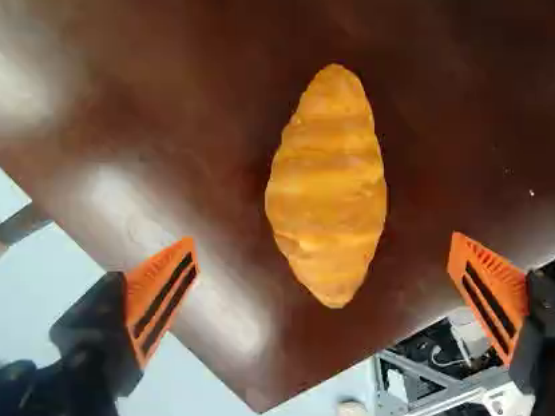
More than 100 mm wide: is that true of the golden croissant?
no
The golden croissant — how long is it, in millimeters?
approximately 118 mm
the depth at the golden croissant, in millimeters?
approximately 159 mm
